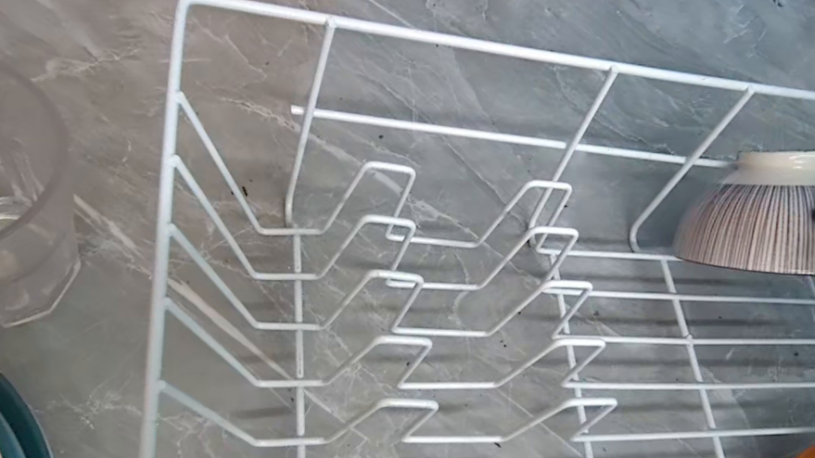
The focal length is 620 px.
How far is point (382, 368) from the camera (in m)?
0.331
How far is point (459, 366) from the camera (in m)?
0.344
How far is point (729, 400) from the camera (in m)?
0.382
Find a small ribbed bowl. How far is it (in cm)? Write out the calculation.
Position in the image: (746, 224)
Endpoints: (768, 153), (768, 272)
Size in pixels = 272 - 153 = 119 px
Actual size ≈ 5.9 cm
Distance from the camera = focal length × actual size / size in pixels = 620 × 5.9 / 119 = 30.7 cm
